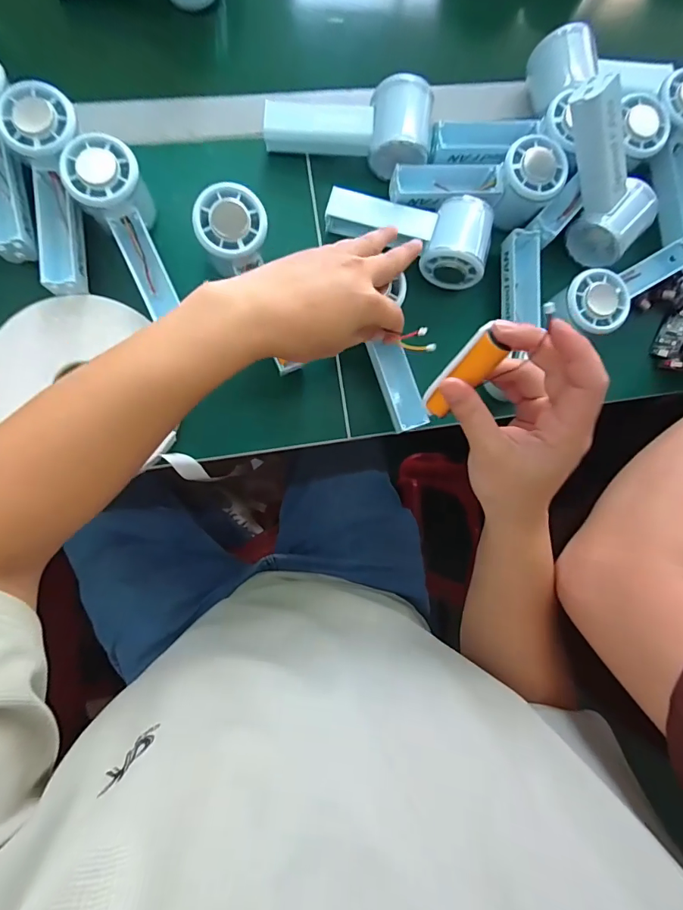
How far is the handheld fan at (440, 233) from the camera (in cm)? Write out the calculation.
Endpoints: (325, 230), (490, 242)
Actual size ≈ 15.3 cm
Size in the image = √((490 − 325)² + (242 − 230)²) = 165 px
Focal length ≈ 430 px
Depth = focal length × actual size / size in the image = 430 × 15.3 / 165 = 39.9 cm
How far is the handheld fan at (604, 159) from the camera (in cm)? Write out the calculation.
Endpoints: (616, 74), (609, 268)
Actual size ≈ 17.2 cm
Size in the image = √((616 − 609)² + (268 − 74)²) = 194 px
Depth = focal length × actual size / size in the image = 430 × 17.2 / 194 = 38.1 cm
